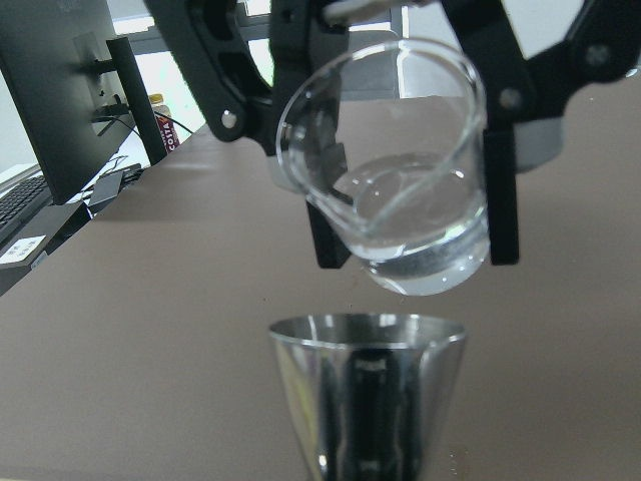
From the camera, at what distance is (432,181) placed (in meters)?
0.11

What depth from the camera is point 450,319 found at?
1.425ft

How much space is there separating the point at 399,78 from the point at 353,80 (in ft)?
0.04

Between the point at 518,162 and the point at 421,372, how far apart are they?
0.06 m

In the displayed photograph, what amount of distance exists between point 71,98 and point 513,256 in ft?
2.76

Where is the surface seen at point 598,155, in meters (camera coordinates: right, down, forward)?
(0.416, -0.131, 0.697)

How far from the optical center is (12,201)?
106.8 cm

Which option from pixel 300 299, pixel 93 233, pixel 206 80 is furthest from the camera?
pixel 93 233

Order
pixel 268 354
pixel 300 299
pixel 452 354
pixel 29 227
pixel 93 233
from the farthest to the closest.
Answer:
1. pixel 29 227
2. pixel 93 233
3. pixel 300 299
4. pixel 268 354
5. pixel 452 354

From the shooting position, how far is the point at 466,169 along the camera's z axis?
0.12 metres

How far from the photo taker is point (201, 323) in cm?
47.9

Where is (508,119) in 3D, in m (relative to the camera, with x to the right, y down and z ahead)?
(0.049, -0.032, 0.121)

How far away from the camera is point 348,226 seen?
0.387 feet

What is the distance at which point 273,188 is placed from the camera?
75.2cm

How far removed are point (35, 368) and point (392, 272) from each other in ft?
1.50

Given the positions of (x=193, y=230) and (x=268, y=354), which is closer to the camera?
(x=268, y=354)

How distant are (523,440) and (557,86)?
0.28 metres

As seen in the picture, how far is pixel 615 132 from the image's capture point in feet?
2.50

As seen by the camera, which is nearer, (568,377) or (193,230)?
(568,377)

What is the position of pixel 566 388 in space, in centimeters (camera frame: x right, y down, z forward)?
(18.6, 11.0, 35.3)

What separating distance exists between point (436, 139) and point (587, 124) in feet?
2.72

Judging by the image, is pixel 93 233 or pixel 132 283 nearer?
pixel 132 283

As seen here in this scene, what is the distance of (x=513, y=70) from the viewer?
116 millimetres
